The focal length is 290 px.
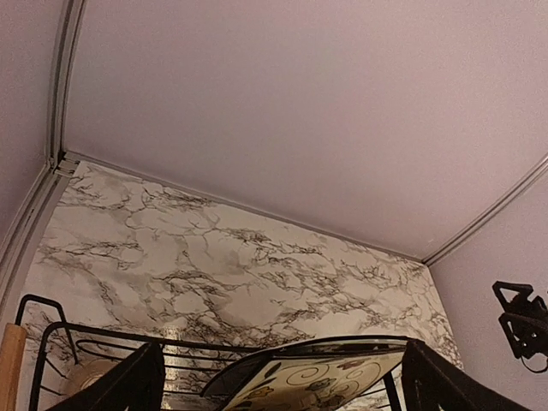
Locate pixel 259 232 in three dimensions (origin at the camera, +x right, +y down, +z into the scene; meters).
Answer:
(-0.044, 0.045, 0.625)

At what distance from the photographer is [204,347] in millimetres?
401

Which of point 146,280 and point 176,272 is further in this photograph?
point 176,272

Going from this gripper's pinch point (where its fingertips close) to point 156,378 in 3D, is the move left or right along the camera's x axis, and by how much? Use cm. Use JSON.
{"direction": "left", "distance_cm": 4.5}

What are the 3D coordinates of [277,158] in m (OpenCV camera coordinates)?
(-0.003, -0.107, 0.583)

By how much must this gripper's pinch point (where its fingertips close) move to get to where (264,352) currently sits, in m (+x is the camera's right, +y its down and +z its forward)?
(-0.014, 0.066, 0.133)

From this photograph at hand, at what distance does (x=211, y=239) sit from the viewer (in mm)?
544

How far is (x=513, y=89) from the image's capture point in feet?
1.570

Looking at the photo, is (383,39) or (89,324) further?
(383,39)

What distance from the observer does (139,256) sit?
439 mm

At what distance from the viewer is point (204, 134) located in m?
0.521

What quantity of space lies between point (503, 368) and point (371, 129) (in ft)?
2.657

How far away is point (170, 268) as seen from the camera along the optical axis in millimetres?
458

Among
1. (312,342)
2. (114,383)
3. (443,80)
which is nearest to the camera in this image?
(114,383)

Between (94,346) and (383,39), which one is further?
(383,39)

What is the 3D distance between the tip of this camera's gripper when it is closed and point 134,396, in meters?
0.052

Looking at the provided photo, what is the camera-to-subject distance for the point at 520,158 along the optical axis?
650 millimetres

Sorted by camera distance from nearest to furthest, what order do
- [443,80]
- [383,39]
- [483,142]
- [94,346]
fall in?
[94,346] < [383,39] < [443,80] < [483,142]

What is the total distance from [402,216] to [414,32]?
0.508 m

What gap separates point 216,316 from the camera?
1.467 feet

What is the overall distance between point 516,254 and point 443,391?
0.956 metres

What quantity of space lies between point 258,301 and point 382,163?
0.401 m

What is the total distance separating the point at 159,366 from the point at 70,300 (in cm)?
35.6

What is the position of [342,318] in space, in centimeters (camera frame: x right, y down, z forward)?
(13.7, 23.1, 58.8)

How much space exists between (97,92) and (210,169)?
27.8cm

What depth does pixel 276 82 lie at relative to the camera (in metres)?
0.462

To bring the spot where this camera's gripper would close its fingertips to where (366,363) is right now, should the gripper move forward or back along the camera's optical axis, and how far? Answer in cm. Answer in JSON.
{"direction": "forward", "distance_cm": 20.6}
